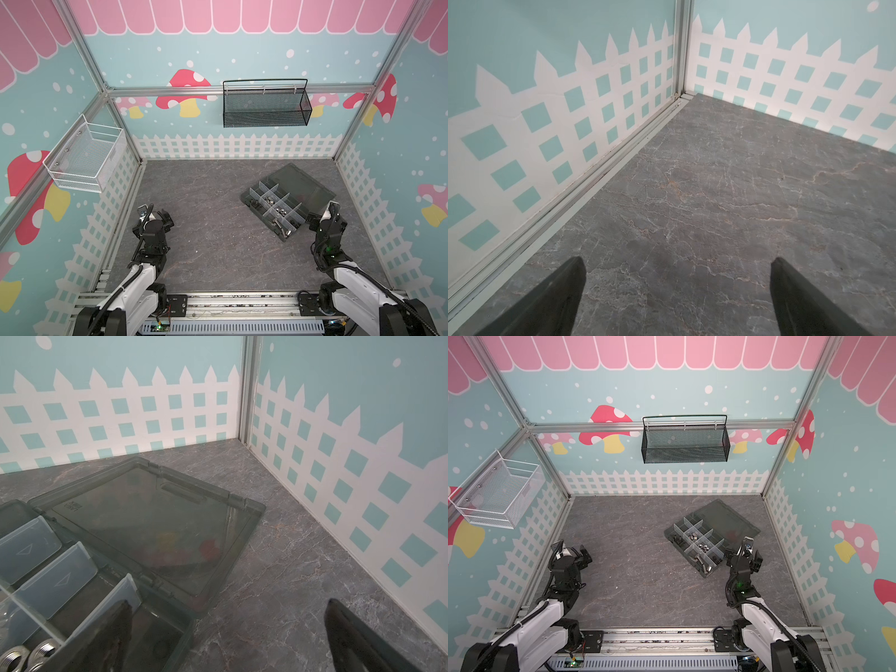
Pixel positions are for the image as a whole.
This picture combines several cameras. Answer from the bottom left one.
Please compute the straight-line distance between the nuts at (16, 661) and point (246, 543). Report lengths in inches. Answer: 10.1
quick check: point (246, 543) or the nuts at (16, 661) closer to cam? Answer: nuts at (16, 661)
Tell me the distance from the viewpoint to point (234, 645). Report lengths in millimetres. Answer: 207
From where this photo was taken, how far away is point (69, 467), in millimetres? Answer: 422
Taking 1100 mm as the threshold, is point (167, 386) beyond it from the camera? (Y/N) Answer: N
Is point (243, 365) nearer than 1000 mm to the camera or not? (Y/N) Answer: Y
